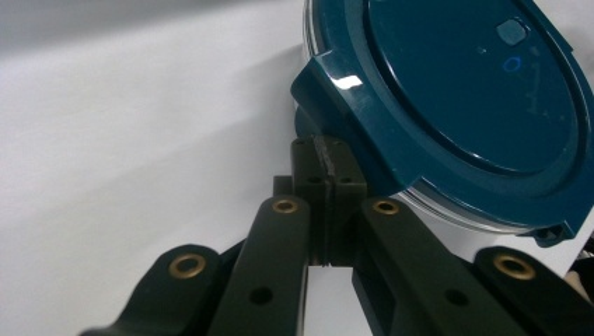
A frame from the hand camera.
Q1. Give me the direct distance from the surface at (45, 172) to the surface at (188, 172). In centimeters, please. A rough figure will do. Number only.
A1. 5

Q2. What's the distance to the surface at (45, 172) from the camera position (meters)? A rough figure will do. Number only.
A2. 0.12

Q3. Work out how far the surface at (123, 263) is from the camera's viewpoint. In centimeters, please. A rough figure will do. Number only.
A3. 12

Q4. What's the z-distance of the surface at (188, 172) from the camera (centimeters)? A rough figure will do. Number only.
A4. 14

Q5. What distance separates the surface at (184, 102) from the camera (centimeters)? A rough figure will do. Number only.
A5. 15

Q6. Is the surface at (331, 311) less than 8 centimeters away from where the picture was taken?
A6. Nope

